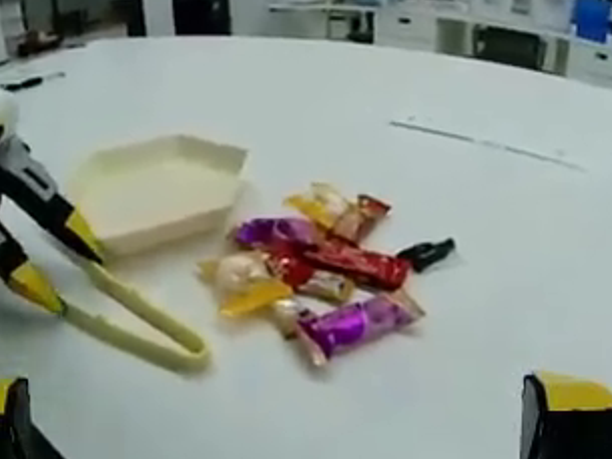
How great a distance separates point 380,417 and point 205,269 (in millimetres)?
178

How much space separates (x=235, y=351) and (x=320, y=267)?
97 mm

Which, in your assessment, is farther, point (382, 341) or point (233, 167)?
point (233, 167)

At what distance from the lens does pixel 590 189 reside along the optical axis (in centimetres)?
44.2

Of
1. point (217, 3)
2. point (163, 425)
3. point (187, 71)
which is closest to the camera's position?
point (163, 425)

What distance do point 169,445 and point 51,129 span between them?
0.657 meters

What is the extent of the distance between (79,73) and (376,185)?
1047 millimetres

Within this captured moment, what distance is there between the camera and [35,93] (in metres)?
0.916

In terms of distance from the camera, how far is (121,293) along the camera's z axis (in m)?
0.304

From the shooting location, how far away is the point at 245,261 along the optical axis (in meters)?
0.315

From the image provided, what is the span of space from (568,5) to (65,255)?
266.0cm

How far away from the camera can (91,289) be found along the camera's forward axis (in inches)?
12.46

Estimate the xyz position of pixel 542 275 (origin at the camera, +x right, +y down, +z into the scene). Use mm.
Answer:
(202, 42, 322)

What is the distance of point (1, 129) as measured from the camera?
0.233m

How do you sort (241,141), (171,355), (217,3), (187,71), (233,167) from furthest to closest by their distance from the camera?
(217,3) → (187,71) → (241,141) → (233,167) → (171,355)

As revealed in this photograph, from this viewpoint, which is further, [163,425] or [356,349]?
[356,349]

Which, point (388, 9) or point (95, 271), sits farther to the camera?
point (388, 9)

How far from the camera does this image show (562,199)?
42.4cm

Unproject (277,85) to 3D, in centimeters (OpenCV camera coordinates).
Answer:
(-5.4, -28.6, 80.8)

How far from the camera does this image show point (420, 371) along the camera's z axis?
10.00 inches

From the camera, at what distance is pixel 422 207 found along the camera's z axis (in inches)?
16.37

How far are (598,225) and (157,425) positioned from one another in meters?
0.444

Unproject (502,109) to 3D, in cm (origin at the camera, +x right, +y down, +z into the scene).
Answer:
(35.5, -20.8, 68.0)
